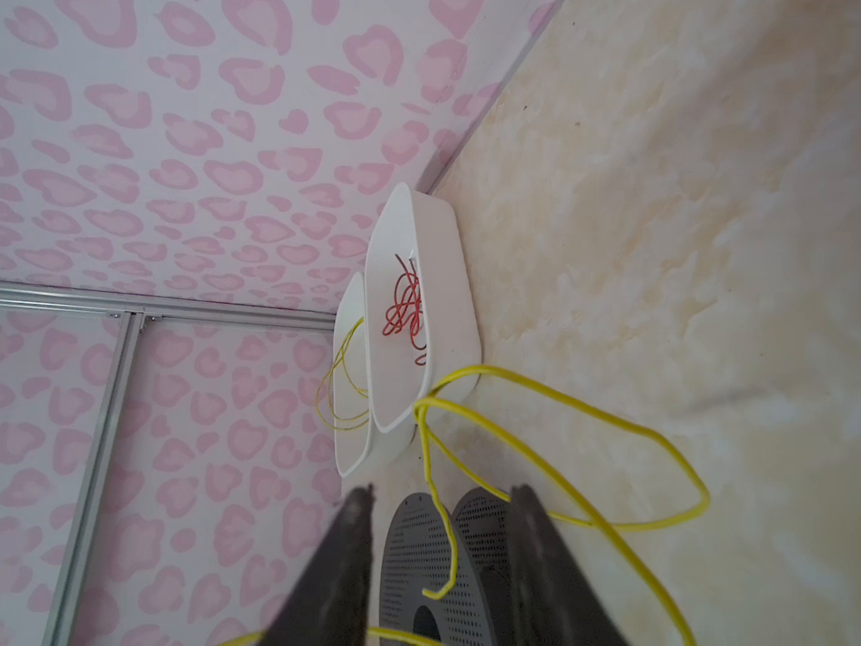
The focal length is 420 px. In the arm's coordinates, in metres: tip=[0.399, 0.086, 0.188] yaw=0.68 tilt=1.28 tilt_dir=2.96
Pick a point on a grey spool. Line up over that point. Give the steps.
Grey spool: pixel (463, 621)
Spot straight below the gripper: (845, 474)
Error right in the picture ≈ -0.192 m
Error up in the picture ≈ -0.091 m
Picture right, in the arm's axes = (cos(yaw), sin(yaw)) = (cos(0.68), sin(0.68)) = (0.778, 0.629)
Picture up, in the arm's axes = (-sin(yaw), cos(yaw)) = (-0.629, 0.778)
Move = error right * picture right + error up * picture up = -0.192 * (0.778, 0.629) + (-0.091) * (-0.629, 0.778) = (-0.092, -0.192) m
Goal = tip + move = (0.399, 0.086) + (-0.092, -0.192) = (0.307, -0.106) m
Length of the move = sqrt((-0.092)^2 + (-0.192)^2) = 0.213 m
Lined up before moving (within 0.02 m)? 0.213 >= 0.02, so no
